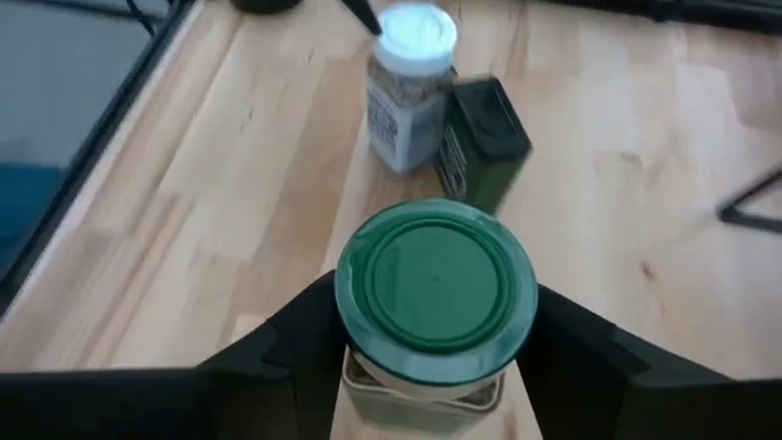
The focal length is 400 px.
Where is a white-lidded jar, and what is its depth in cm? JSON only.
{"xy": [411, 73], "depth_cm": 20.9}
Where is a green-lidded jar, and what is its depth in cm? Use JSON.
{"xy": [435, 281], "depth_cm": 8.6}
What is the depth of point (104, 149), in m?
0.298
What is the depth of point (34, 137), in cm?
135.0
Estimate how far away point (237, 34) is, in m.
0.358
